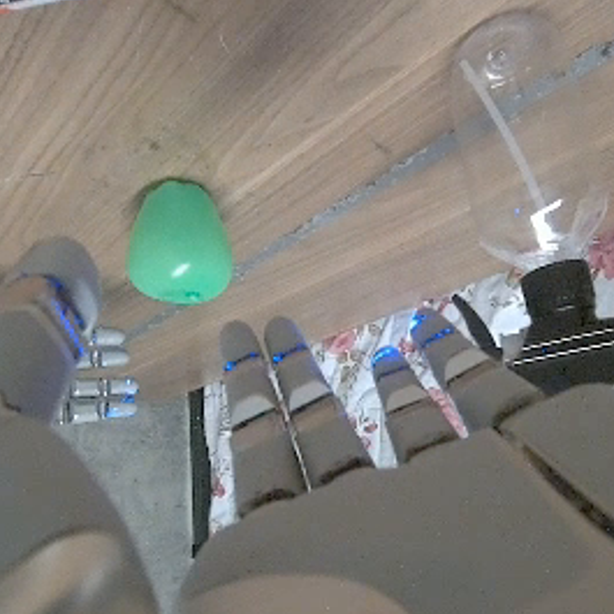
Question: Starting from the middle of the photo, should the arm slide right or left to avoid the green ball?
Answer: right

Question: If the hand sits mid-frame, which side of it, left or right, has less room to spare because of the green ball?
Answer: left

